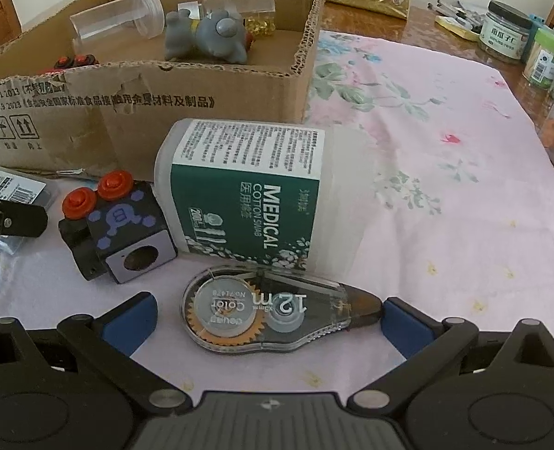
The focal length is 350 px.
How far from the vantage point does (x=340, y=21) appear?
387 millimetres

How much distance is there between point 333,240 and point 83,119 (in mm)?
139

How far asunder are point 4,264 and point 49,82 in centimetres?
10.6

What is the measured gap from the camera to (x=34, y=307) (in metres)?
0.141

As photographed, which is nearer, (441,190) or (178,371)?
(178,371)

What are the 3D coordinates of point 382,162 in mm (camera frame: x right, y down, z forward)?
(68, -40, 214)

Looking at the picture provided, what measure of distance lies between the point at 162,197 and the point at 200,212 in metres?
0.016

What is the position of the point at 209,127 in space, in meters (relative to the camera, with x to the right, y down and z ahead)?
(-0.027, -0.039, 0.131)

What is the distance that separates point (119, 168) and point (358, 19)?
386 mm

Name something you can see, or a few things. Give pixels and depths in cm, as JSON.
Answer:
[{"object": "cotton swab tub", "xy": [249, 192], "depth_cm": 12.2}, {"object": "correction tape", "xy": [268, 308], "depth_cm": 14.0}]

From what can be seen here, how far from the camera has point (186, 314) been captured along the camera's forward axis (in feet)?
0.457

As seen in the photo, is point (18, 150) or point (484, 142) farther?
point (484, 142)

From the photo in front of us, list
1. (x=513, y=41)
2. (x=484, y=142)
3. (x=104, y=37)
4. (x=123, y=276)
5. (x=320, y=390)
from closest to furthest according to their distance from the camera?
(x=320, y=390), (x=123, y=276), (x=484, y=142), (x=104, y=37), (x=513, y=41)

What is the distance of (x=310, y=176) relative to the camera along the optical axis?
0.383 ft

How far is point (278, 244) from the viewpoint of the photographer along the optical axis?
142 millimetres

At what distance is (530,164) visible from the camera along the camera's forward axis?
0.743ft

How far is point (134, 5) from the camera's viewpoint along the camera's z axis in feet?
0.858

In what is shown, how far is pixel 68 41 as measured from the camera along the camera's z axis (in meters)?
0.267
